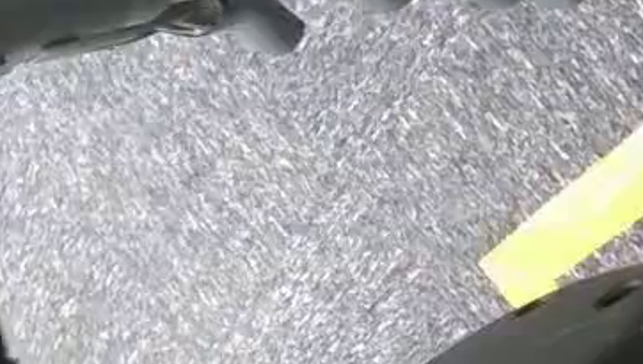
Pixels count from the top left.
Say the depth of the spot at <505, 110>. ~0.50 m
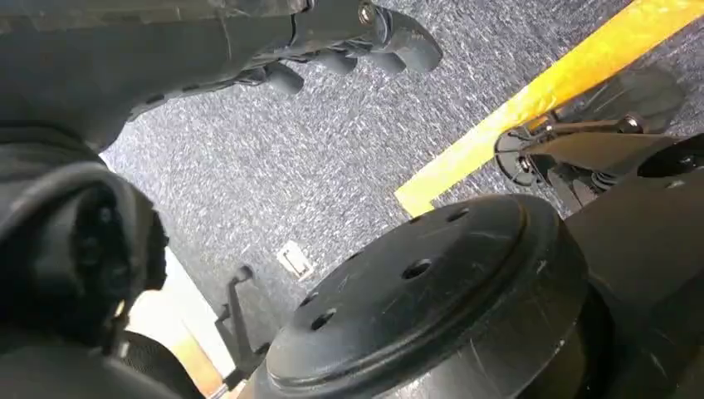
Say the depth of the spot at <661, 332>. ~0.08 m
